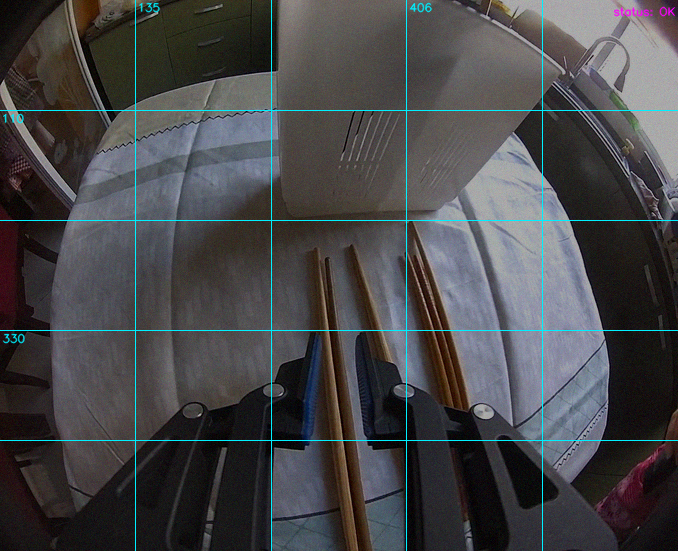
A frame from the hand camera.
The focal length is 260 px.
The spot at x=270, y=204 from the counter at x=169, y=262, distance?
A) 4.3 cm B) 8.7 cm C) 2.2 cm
B)
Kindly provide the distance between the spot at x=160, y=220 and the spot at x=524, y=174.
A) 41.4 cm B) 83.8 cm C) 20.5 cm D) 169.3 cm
A)
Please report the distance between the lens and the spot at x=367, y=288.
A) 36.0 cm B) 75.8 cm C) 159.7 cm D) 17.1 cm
D)
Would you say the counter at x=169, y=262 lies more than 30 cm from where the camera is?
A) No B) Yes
A)
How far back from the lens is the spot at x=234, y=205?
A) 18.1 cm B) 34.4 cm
A)
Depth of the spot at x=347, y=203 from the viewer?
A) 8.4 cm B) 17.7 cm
B)
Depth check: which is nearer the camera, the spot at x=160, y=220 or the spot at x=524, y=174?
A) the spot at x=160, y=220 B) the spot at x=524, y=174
A)
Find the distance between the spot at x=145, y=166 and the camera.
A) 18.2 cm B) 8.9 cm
A)
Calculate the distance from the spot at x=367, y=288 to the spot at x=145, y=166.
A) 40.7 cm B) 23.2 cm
B)
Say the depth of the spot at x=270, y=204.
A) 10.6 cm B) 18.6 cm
B)
